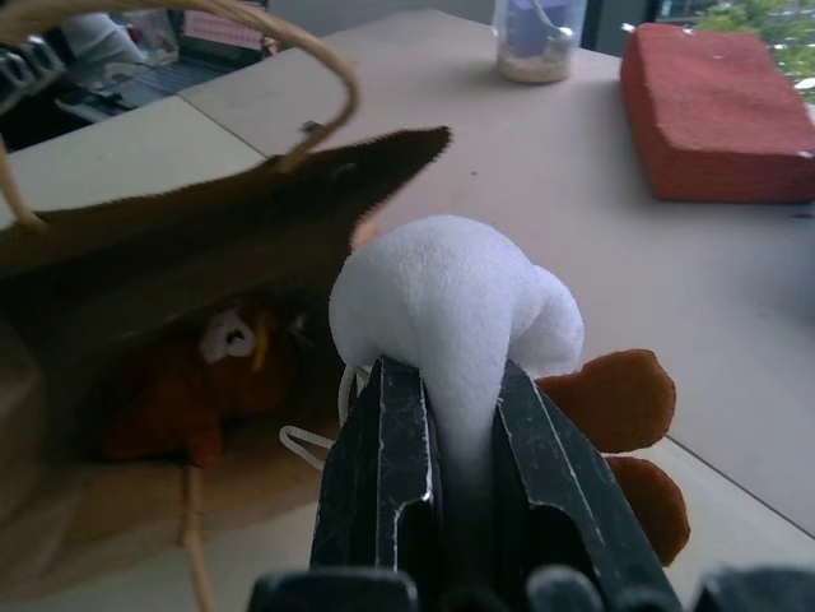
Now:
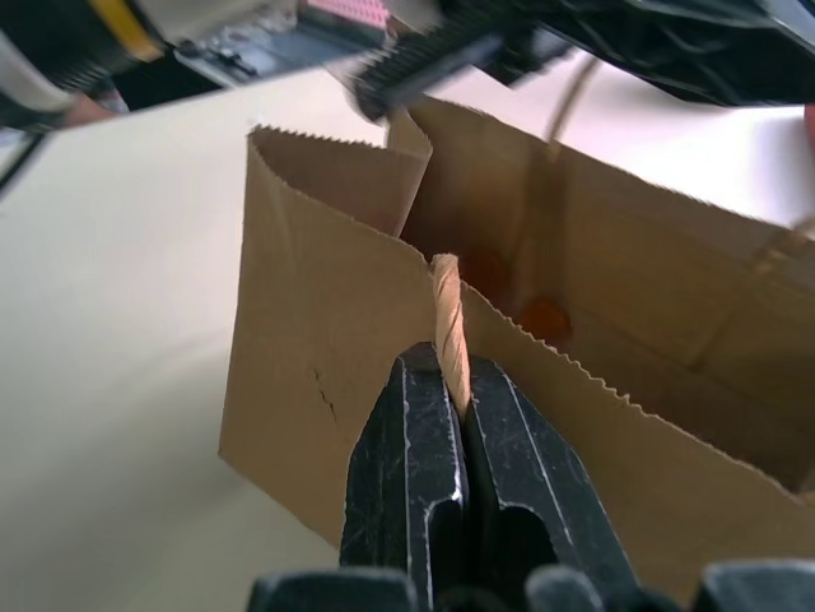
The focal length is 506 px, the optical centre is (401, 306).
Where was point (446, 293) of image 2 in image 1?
moved
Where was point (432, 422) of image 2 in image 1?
on the gripper
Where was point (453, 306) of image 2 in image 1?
moved
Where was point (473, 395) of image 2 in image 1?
on the gripper
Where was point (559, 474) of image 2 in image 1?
on the gripper
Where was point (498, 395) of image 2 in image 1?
on the gripper
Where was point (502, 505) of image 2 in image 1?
on the gripper
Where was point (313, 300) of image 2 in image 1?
out of view
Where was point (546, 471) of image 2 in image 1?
on the gripper
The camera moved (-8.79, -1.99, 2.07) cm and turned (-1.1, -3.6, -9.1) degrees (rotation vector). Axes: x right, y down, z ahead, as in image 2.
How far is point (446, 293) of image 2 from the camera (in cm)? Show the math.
Match in image 1: it moved, so can't triangulate
Depth ≈ 8.4 cm
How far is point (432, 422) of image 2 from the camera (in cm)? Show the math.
Match in image 1: it moves with the camera, so can't triangulate
Depth ≈ 6.7 cm
